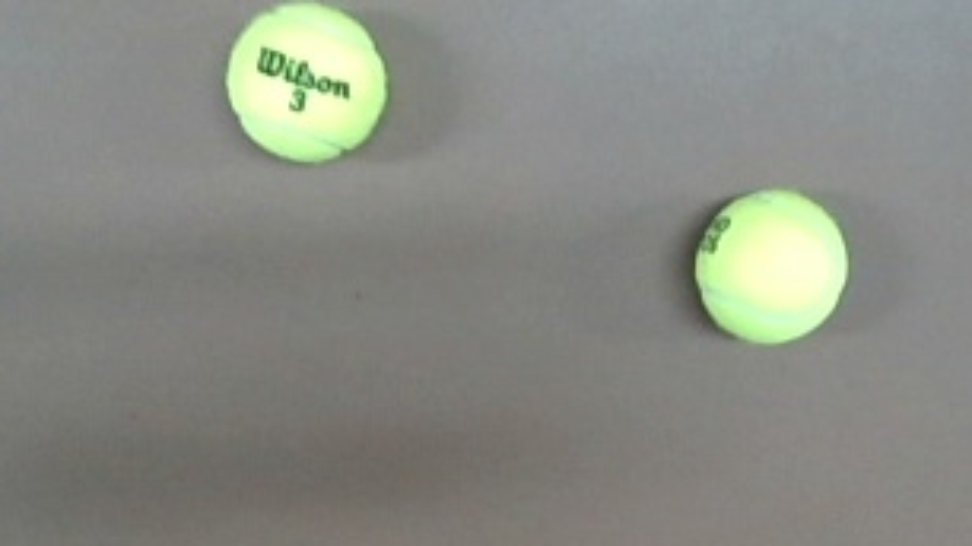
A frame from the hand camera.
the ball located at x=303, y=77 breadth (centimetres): 6.7
